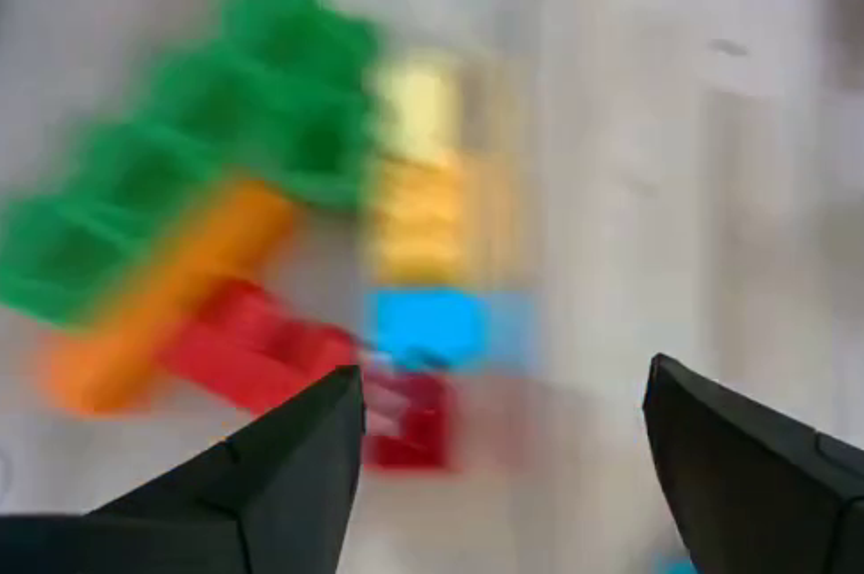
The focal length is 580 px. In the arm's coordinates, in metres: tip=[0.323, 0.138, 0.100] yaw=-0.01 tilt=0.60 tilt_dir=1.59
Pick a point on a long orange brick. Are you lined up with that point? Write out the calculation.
Long orange brick: at (164, 302)
Going straight down, the gripper lands at: (493, 417)
Gap right in the image ~ -0.106 m
Gap up in the image ~ 0.034 m
Image right, in the arm's axes = (cos(yaw), sin(yaw)) = (cos(-0.01), sin(-0.01)) = (1.000, -0.010)
Image up, in the arm's axes = (-sin(yaw), cos(yaw)) = (0.010, 1.000)
Move = gap right * image right + gap up * image up = -0.106 * (1.000, -0.010) + 0.034 * (0.010, 1.000) = (-0.106, 0.035) m
Goal = tip + move = (0.323, 0.138) + (-0.106, 0.035) = (0.217, 0.173) m
Length of the move = sqrt((-0.106)**2 + 0.035**2) = 0.112 m
Lined up (within 0.02 m)? 0.112 >= 0.02, so no
